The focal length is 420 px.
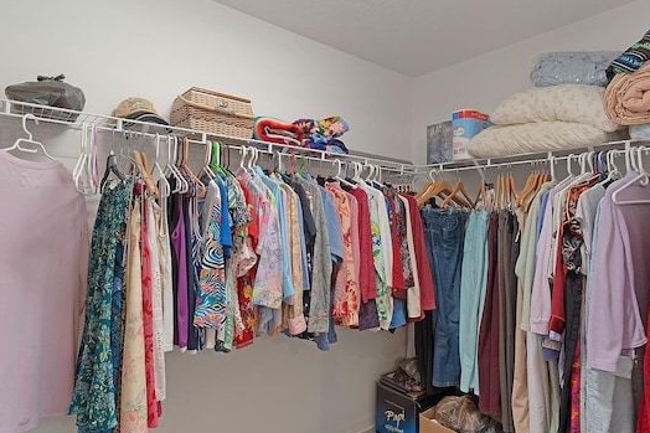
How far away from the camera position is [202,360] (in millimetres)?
2106

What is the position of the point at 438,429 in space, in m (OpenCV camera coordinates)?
(0.63, 1.19, 2.29)

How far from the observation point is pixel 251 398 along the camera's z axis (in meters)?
2.28

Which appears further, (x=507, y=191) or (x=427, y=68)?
(x=427, y=68)

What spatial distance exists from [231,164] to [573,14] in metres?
1.94

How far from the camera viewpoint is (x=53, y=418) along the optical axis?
173 cm

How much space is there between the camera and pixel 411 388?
104 inches

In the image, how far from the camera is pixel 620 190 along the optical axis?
1581 mm

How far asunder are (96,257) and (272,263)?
24.0 inches

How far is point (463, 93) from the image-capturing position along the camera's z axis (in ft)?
9.18

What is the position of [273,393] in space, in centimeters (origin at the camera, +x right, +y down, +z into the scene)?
(-29, 100, 237)

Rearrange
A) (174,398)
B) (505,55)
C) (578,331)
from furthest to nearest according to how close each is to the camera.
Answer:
(505,55) → (174,398) → (578,331)

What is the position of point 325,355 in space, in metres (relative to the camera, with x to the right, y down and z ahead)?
(0.01, 0.87, 2.61)

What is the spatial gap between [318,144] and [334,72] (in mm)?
747

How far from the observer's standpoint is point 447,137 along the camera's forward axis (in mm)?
2572

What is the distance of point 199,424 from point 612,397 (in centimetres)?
184

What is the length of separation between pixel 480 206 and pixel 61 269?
203 cm

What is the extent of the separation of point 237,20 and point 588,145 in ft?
6.02

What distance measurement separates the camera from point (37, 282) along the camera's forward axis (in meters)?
1.51

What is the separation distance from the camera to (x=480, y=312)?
2117 millimetres

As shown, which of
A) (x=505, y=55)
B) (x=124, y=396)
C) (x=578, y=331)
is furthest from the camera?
(x=505, y=55)

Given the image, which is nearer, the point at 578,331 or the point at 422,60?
the point at 578,331
